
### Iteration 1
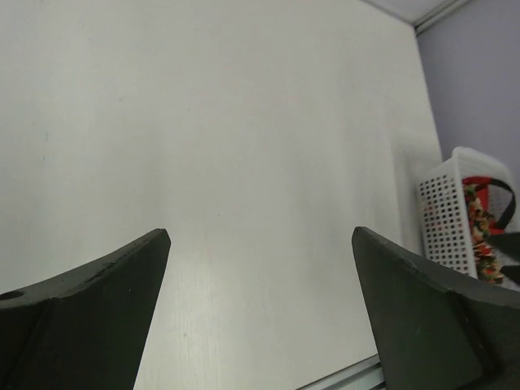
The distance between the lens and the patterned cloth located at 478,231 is 25.2 inches.
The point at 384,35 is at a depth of 28.8 inches.
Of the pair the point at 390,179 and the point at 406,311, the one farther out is the point at 390,179.

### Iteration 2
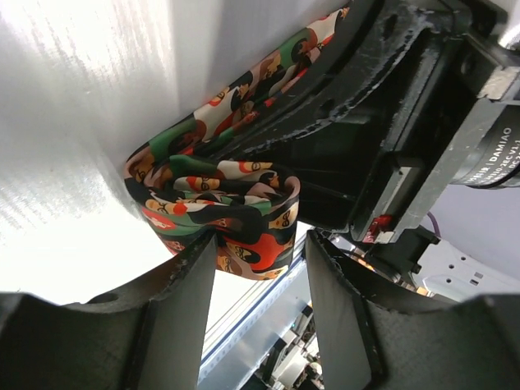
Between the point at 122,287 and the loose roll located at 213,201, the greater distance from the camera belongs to the loose roll located at 213,201.
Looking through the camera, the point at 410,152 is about 5.0 inches away.
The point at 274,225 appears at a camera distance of 5.0 inches.
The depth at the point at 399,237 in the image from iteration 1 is 23.2 inches.

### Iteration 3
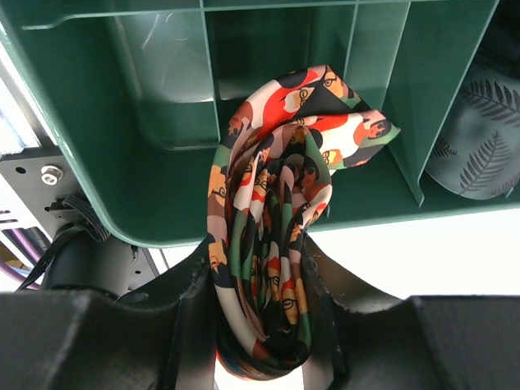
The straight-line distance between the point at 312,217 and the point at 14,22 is 4.7 inches.
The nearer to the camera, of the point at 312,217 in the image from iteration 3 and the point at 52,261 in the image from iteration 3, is the point at 312,217 in the image from iteration 3.
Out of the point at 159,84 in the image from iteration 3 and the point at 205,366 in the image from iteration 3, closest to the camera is the point at 205,366 in the image from iteration 3.
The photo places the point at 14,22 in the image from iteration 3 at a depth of 4.1 inches.
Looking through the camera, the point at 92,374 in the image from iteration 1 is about 3.3 inches away.
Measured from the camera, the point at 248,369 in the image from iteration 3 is 3.6 inches away.
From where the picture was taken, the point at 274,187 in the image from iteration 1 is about 18.0 inches away.
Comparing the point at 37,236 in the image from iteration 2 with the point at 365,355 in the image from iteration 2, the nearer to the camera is the point at 365,355 in the image from iteration 2.
